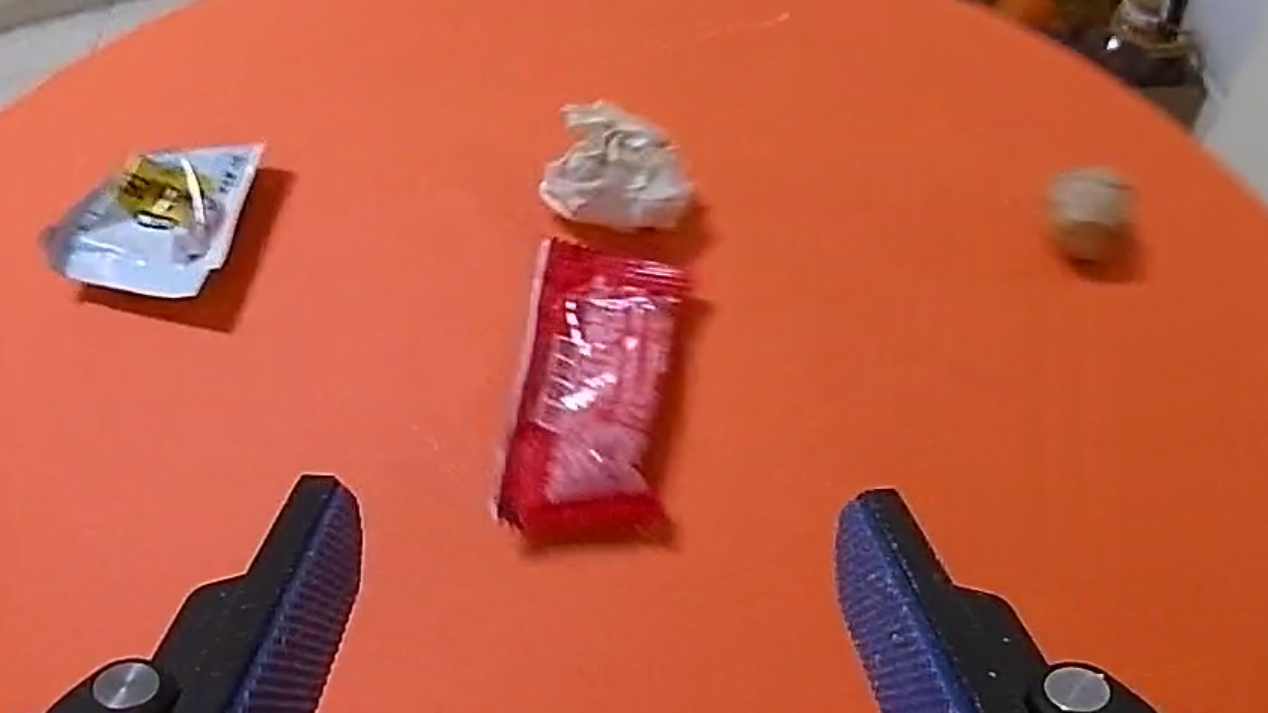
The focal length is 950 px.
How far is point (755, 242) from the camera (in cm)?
24.6
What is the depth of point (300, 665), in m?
0.09
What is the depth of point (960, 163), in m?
0.26
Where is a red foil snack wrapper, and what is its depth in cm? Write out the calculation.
Pixel: (602, 313)
Opposite edges: (519, 385), (659, 410)
Apparent span = √((659 - 519)² + (410 - 385)²) = 142 px
True span ≈ 3.2 cm
Depth = focal length × true span / apparent span = 950 × 3.2 / 142 = 21.4 cm
